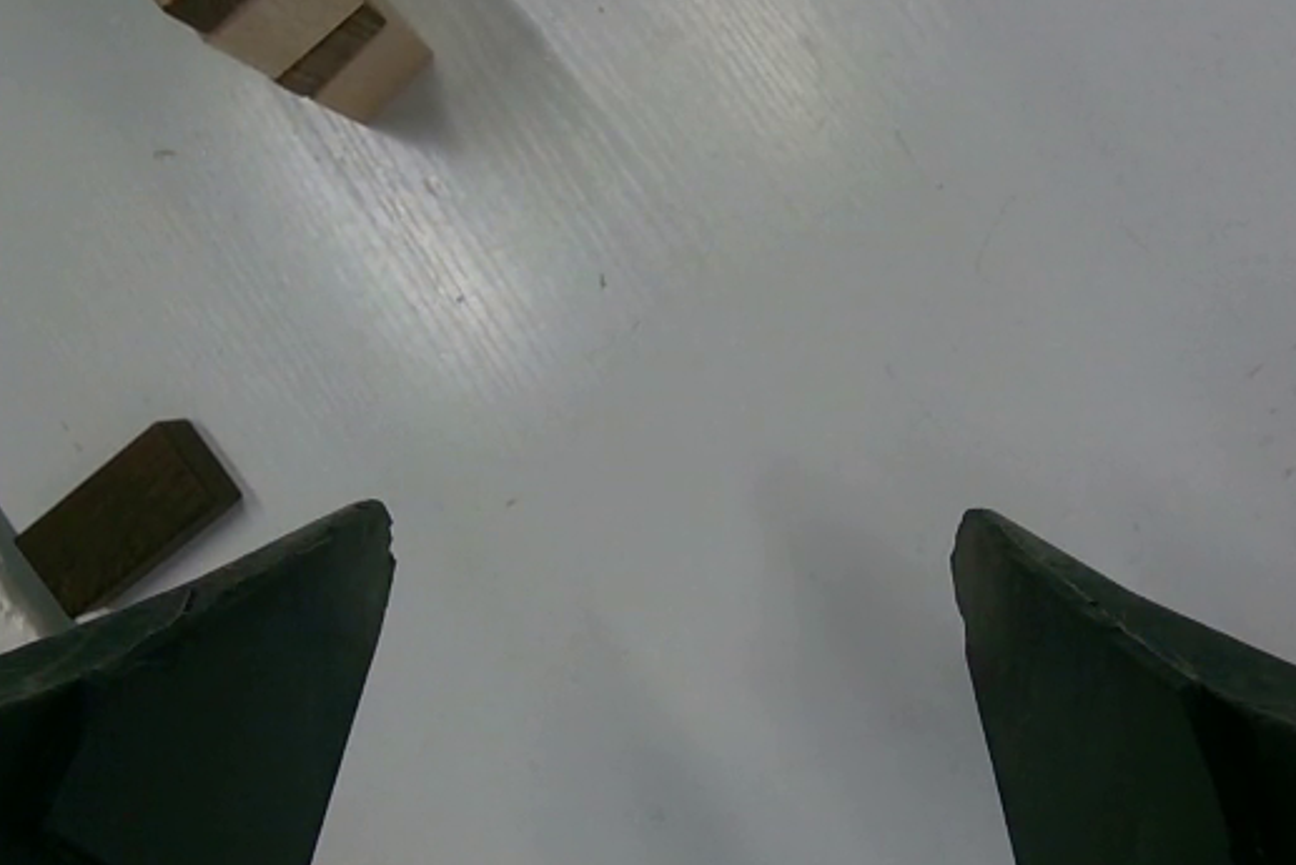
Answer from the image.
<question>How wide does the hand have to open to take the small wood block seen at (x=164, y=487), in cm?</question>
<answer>About 3.2 cm.</answer>
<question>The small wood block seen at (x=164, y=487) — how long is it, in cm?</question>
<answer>About 6.1 cm.</answer>
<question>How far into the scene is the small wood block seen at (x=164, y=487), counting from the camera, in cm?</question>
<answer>About 28.0 cm.</answer>
